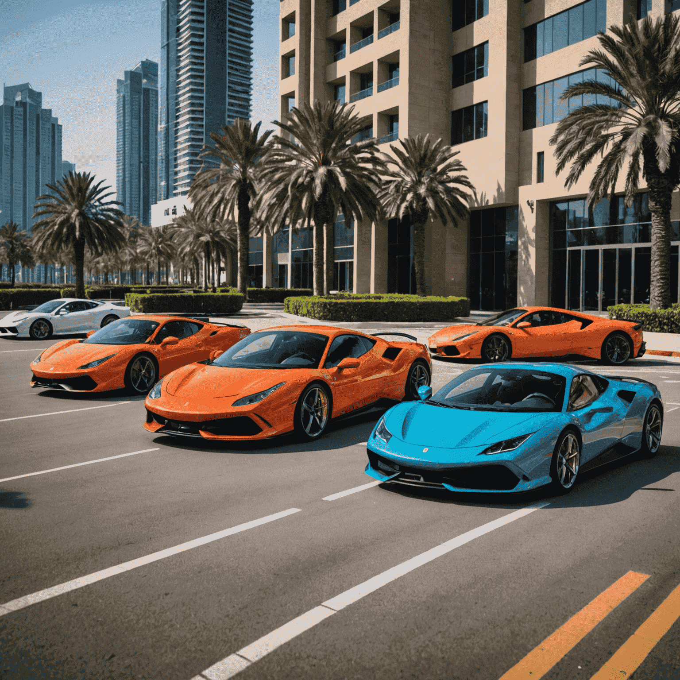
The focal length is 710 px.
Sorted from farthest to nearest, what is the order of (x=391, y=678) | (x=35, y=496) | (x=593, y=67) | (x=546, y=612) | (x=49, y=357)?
(x=593, y=67) > (x=49, y=357) > (x=35, y=496) > (x=546, y=612) > (x=391, y=678)

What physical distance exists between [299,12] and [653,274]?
43.6 m

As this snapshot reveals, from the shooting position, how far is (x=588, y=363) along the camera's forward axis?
16594 millimetres

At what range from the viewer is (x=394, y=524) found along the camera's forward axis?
5.19 metres

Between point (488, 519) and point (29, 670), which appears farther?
point (488, 519)

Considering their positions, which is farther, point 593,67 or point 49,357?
point 593,67

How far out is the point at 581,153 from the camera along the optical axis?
2791 cm

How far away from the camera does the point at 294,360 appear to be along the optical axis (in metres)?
8.67

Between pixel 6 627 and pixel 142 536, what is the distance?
57.8 inches

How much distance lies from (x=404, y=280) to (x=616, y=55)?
2528 centimetres

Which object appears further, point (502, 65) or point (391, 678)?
point (502, 65)

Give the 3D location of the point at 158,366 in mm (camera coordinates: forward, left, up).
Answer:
(12070, 3067, -453)

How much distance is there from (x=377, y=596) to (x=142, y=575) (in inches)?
55.1

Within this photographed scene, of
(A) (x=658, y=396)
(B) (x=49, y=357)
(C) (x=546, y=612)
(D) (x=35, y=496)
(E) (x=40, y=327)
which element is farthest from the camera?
(E) (x=40, y=327)

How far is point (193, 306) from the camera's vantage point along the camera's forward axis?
35375 millimetres

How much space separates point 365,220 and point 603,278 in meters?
19.1

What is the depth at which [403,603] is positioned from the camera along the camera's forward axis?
380 cm

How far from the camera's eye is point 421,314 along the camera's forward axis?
103 ft

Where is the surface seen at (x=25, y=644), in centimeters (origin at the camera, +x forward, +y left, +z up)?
(330, 145, -141)

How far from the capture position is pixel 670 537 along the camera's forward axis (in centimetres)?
494

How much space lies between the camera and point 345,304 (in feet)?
96.8

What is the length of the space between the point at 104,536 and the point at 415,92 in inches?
1772

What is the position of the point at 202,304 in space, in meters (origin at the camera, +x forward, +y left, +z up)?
(35.91, 6.90, 1.77)
